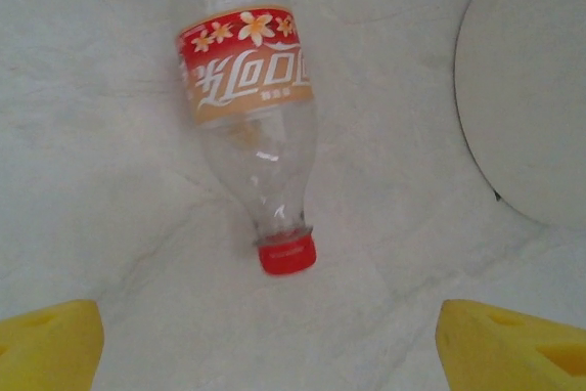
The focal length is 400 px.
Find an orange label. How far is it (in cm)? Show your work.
Pixel: (241, 57)
Opposite edges: (183, 75), (300, 48)
Span in pixels = sqrt((300 - 183)^2 + (75 - 48)^2) = 120 px
Actual span ≈ 5.7 cm
Distance = focal length * actual span / span in pixels = 400 * 5.7 / 120 = 19.0 cm
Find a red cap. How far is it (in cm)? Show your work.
Pixel: (288, 257)
Opposite edges: (261, 261), (315, 250)
Span in pixels = sqrt((315 - 261)^2 + (261 - 250)^2) = 55 px
Actual span ≈ 2.8 cm
Distance = focal length * actual span / span in pixels = 400 * 2.8 / 55 = 20.4 cm
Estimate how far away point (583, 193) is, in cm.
23.4
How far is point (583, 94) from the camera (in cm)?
20.1
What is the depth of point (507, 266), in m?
0.30
